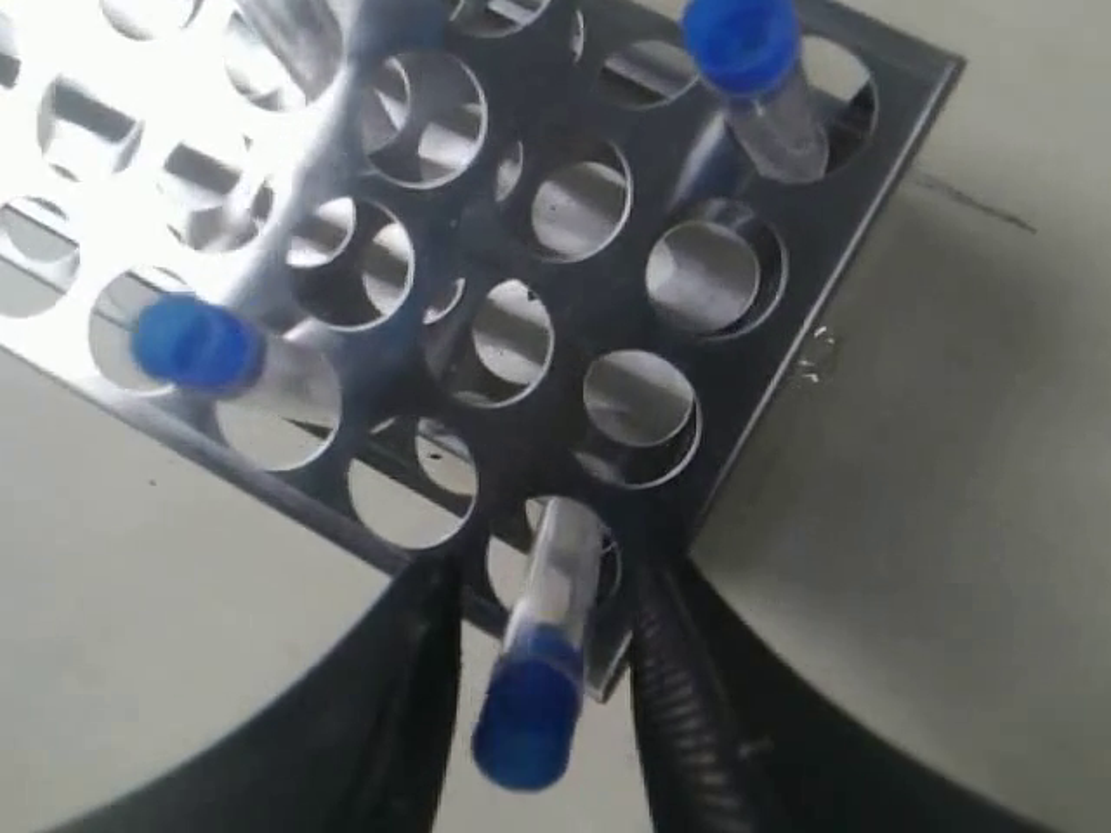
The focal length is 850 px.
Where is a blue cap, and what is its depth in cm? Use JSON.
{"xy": [742, 42], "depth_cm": 9.7}
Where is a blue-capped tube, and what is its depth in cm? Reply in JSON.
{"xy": [523, 738], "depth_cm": 9.0}
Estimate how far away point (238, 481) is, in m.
0.140
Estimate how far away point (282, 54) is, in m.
0.136
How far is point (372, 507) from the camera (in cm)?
23.0
